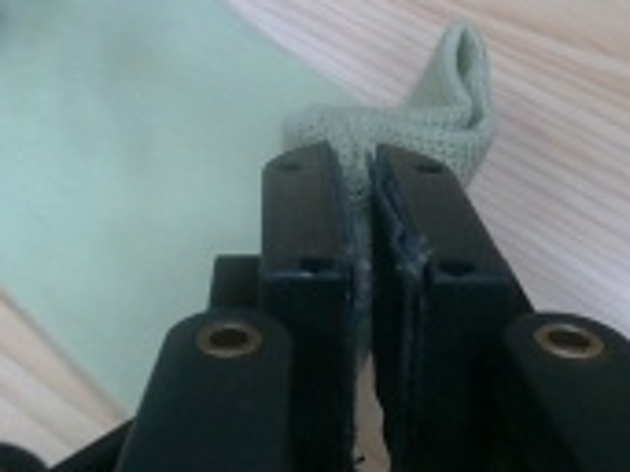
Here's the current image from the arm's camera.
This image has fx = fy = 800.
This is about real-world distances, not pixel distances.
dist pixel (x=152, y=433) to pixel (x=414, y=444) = 1.2 inches.
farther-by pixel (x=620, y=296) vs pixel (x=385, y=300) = 2.7 inches.
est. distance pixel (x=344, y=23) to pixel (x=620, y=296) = 3.2 inches.
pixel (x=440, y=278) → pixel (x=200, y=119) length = 3.8 inches.
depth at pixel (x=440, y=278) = 3.2 inches.
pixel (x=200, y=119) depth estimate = 6.5 inches.
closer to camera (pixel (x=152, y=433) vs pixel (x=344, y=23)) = Pixel (x=152, y=433).
